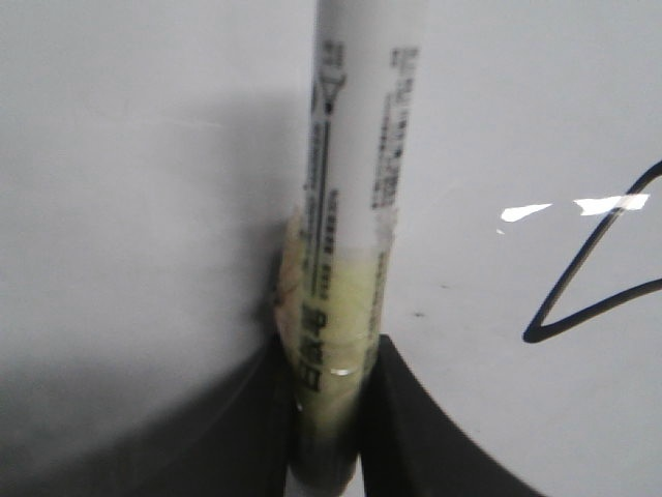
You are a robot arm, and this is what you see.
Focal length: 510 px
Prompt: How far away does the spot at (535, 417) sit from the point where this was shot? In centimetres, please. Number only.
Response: 14.3

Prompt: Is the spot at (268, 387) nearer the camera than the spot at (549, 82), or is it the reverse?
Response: spot at (268, 387)

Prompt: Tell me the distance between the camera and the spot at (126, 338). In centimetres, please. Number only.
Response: 11.0

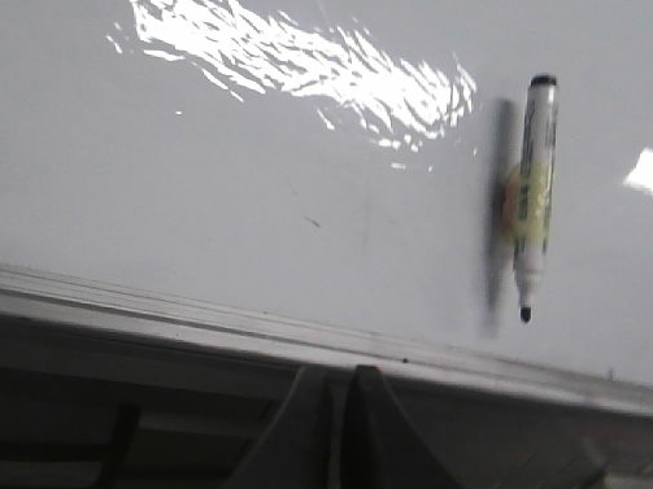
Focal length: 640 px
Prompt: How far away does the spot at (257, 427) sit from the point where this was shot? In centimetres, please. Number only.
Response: 38.9

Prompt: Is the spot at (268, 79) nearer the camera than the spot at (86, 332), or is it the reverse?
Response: spot at (86, 332)

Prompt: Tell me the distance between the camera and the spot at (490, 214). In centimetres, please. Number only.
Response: 33.3

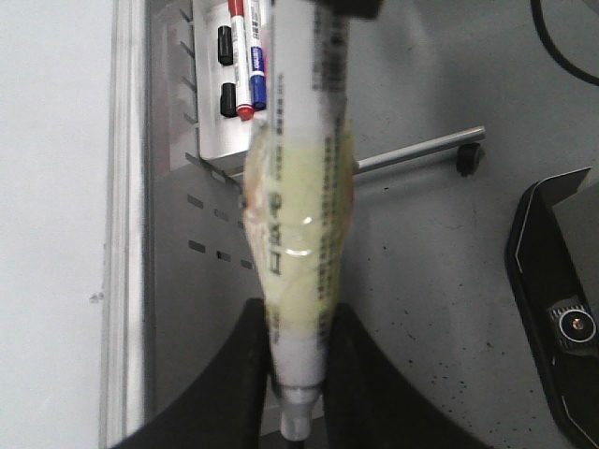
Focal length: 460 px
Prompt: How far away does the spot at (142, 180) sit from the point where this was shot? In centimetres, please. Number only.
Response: 25.2

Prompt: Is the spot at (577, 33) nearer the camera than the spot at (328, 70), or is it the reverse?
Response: spot at (328, 70)

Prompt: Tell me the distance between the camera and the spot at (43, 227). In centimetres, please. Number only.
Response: 22.7

